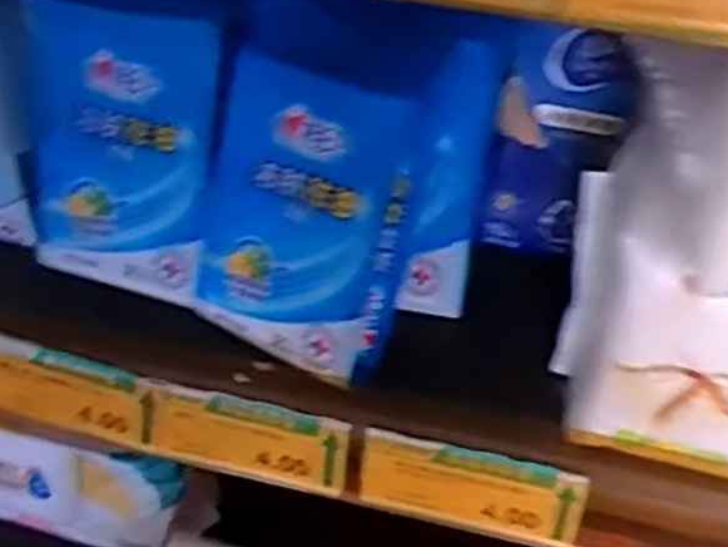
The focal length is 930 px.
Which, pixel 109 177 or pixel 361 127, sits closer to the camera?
pixel 361 127

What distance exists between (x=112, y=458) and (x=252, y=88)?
30.1cm

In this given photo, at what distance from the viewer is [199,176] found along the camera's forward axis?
397 millimetres

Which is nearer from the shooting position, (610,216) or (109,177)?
(610,216)

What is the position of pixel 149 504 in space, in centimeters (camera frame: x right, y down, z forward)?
(-13.7, 14.9, 60.6)

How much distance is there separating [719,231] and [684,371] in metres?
0.075

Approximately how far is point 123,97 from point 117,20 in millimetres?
31

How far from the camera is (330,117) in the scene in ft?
1.184

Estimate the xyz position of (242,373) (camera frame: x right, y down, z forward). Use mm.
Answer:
(-50, 41, 386)

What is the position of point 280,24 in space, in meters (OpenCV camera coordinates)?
(-0.034, -0.100, 0.376)

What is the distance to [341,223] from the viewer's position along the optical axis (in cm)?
36.8

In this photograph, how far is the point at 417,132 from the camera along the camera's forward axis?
0.369m

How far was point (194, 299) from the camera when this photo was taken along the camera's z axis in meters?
0.416

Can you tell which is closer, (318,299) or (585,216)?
(585,216)

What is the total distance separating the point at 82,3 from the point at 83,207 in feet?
0.291

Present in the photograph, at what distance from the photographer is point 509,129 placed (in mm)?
436

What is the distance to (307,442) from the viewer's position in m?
0.384

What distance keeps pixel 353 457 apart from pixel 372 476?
0.011 metres

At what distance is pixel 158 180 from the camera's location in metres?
0.402

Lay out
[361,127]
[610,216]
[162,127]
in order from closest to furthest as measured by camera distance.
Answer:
[610,216]
[361,127]
[162,127]

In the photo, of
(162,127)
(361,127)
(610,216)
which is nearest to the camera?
(610,216)

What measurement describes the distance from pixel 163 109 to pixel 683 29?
22.7 cm

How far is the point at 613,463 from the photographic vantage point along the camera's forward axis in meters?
0.363
